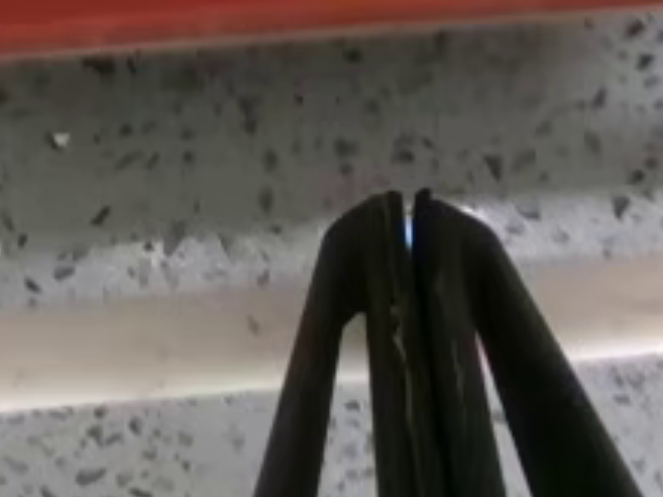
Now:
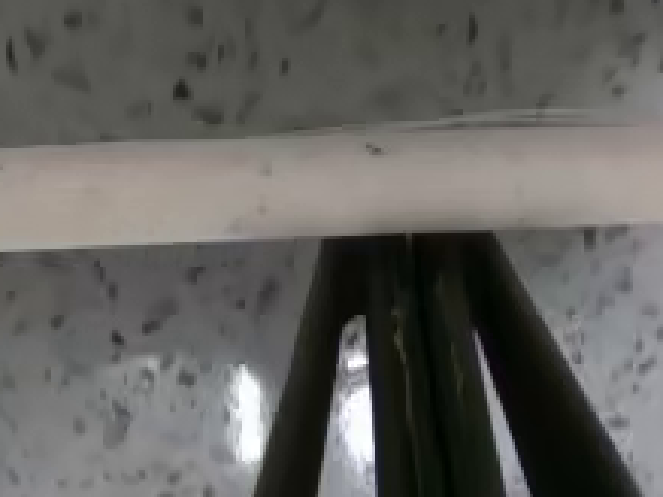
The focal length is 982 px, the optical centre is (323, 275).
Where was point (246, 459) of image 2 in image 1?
[169, 392]
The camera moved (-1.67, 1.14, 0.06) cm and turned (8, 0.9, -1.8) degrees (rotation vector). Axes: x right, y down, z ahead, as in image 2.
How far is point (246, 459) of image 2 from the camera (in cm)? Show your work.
In image 1: (169, 392)
Lens distortion: small
With the camera's turn undone = (169, 392) rotated by (-8, -0.9, 1.8) degrees = (143, 529)
Shift in x = 143 - 246 = -103 px
Pixels from centre = 143 - 323 = -180 px
Depth = (focal length × move right - pixels from centre × move ahead) / shift = (982 × (-1.67) - (-180) × 0.06) / (-103) = (-1639.94 - (-10.8)) / (-103) = -1629.14 / (-103) = 15.8 cm
